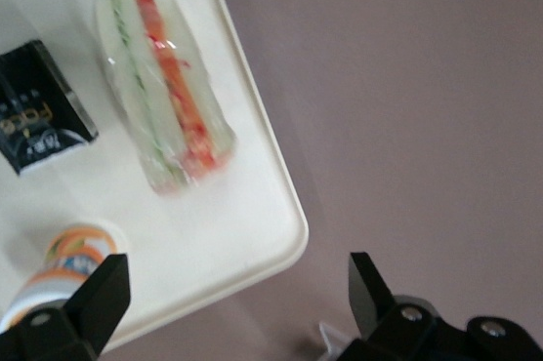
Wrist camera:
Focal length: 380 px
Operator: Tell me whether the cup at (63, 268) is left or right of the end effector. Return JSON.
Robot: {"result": "left"}
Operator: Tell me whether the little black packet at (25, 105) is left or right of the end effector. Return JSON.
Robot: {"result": "left"}
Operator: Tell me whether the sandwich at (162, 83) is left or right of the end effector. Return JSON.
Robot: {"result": "left"}
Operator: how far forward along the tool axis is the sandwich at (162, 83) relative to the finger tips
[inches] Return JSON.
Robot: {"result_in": 3.1}
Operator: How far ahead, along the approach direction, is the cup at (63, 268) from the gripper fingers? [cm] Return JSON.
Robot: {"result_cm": 7.4}
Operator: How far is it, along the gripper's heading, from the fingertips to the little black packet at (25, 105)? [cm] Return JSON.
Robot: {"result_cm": 8.5}
